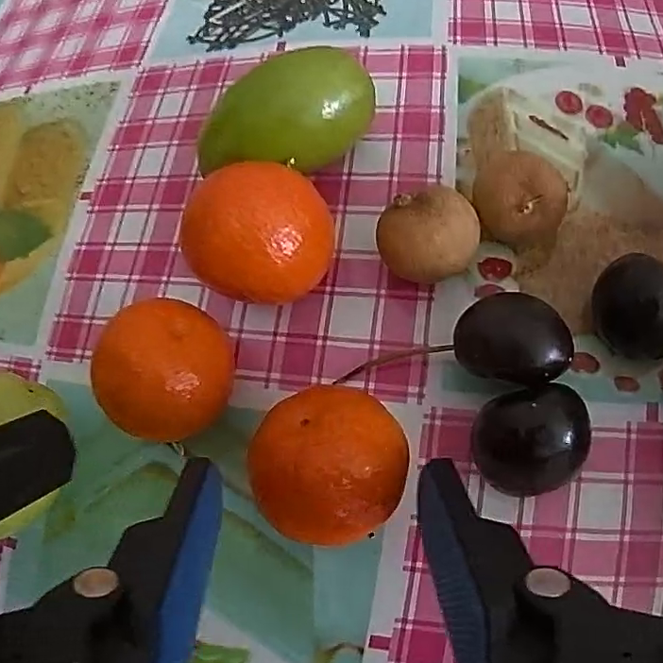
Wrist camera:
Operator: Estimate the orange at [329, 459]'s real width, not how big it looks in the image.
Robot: 3.6 cm
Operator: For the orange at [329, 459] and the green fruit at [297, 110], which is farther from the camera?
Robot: The green fruit
